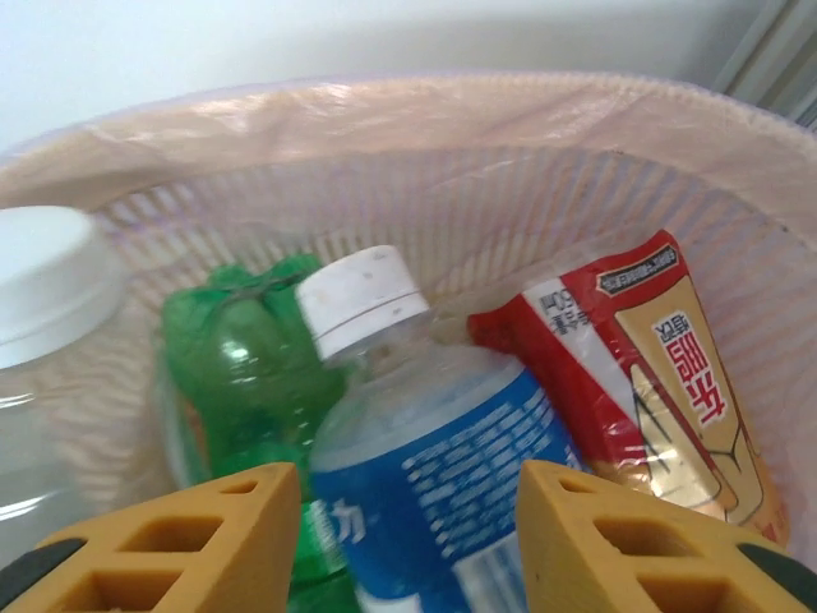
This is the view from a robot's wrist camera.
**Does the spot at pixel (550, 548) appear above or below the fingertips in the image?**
below

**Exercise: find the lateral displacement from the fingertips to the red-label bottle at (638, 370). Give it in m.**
right 0.057 meters

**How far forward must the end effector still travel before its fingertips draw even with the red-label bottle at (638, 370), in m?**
0.037 meters

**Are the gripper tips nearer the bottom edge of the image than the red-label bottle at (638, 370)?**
yes

